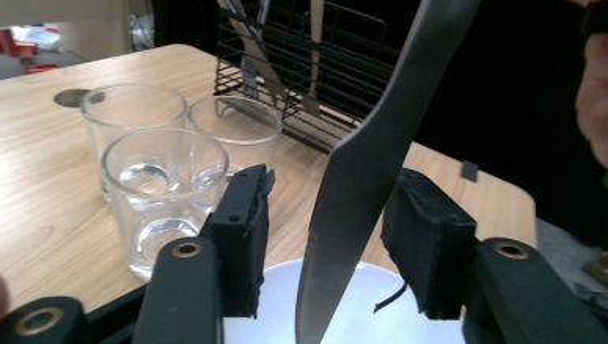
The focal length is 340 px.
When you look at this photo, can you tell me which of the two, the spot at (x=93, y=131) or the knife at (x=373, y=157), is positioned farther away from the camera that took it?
My answer is the spot at (x=93, y=131).
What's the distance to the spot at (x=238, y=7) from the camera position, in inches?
Approximately 13.6 in.
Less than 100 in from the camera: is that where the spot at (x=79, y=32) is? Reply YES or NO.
YES
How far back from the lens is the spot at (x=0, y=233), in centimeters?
Depth: 23.5 cm.
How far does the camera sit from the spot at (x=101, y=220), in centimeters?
The spot at (x=101, y=220) sits about 26.2 cm away.
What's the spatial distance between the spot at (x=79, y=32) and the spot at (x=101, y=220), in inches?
About 83.8 in.
